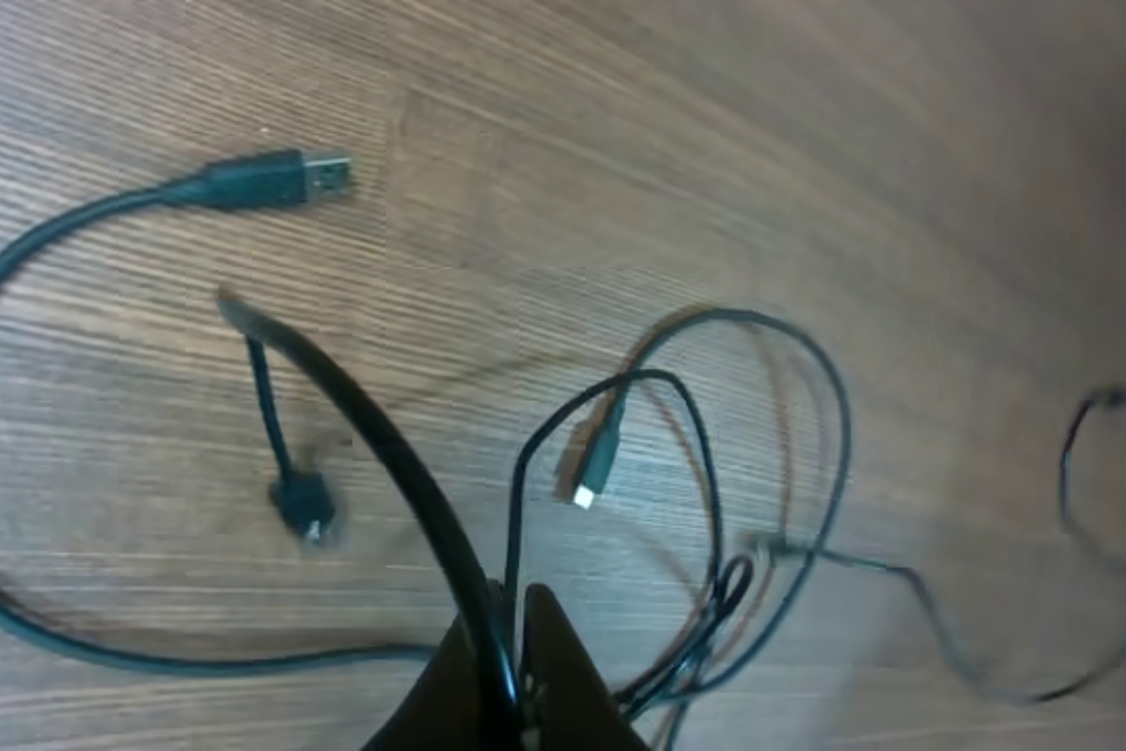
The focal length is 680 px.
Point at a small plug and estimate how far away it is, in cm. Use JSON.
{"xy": [299, 491], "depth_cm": 19.8}
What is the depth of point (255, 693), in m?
0.194
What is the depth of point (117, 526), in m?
0.175
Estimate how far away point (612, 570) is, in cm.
25.9
